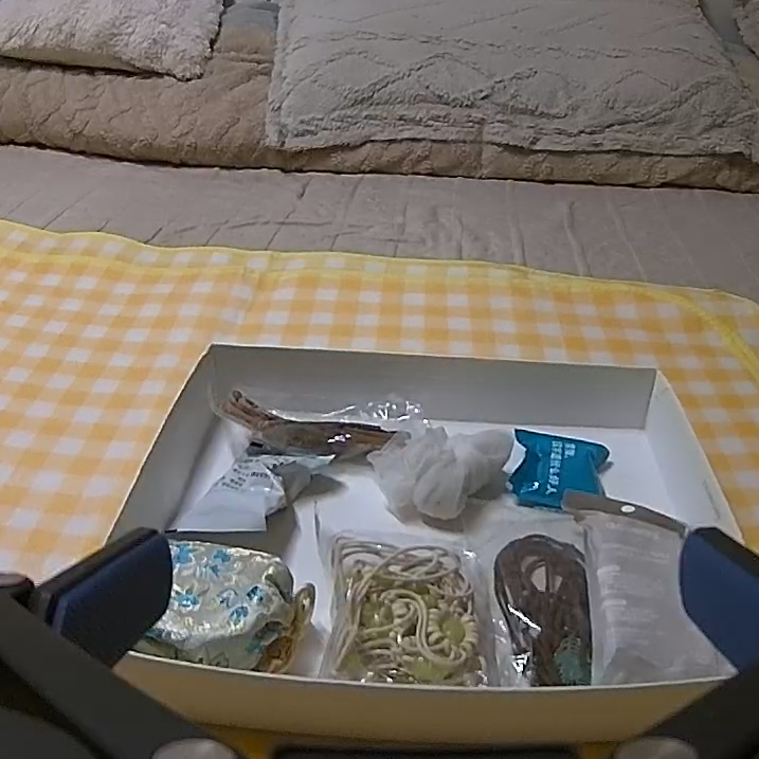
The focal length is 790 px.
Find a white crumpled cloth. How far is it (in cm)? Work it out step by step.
Pixel: (440, 479)
Endpoints: (437, 524), (443, 427)
Span in pixels = √((443 − 437)² + (524 − 427)²) = 97 px
Physical span ≈ 5.8 cm
Depth = focal length × physical span ÷ span in pixels = 790 × 5.8 ÷ 97 = 47.2 cm
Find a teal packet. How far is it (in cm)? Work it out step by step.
Pixel: (558, 467)
Endpoints: (516, 466), (599, 480)
Span in pixels = √((599 − 516)² + (480 − 466)²) = 84 px
Physical span ≈ 5.3 cm
Depth = focal length × physical span ÷ span in pixels = 790 × 5.3 ÷ 84 = 49.8 cm
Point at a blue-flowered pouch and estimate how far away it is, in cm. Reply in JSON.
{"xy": [220, 593], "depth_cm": 33.7}
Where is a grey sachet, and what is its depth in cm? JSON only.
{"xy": [248, 494], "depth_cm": 42.6}
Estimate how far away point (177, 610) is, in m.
0.328
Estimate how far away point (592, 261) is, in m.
0.804
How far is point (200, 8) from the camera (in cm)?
106.8
